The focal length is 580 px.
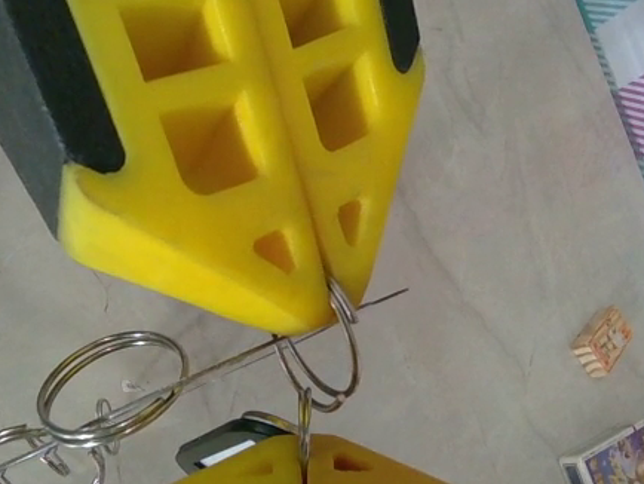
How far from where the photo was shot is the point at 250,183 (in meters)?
0.068

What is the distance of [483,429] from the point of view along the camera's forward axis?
14.55 inches

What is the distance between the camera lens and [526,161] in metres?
0.512

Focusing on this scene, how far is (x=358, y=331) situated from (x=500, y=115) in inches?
10.77

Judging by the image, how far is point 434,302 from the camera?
38.9 cm

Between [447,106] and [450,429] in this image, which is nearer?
[450,429]

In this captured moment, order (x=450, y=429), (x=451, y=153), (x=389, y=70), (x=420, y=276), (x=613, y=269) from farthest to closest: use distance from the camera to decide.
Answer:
1. (x=613, y=269)
2. (x=451, y=153)
3. (x=420, y=276)
4. (x=450, y=429)
5. (x=389, y=70)

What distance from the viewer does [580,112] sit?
0.602m

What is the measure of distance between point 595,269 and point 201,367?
1.211ft

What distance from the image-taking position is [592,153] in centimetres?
58.1

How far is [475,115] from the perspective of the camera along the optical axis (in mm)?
497

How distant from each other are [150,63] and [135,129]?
12 mm

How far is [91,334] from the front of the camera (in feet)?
0.860

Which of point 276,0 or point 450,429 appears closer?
point 276,0

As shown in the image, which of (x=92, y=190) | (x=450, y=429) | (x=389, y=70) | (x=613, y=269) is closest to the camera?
(x=92, y=190)

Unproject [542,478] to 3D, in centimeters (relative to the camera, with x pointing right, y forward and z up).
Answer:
(14.3, 38.1, -15.4)

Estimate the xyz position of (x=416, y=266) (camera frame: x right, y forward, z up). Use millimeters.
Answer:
(63, 393, -16)

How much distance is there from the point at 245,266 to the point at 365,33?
34 mm

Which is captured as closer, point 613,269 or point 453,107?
point 453,107

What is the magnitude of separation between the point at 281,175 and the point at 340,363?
0.272 m

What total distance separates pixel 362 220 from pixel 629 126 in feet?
2.301

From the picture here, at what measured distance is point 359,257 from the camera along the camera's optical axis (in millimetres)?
80

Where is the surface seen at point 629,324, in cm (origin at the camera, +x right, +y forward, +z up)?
(26.0, 50.2, -7.0)
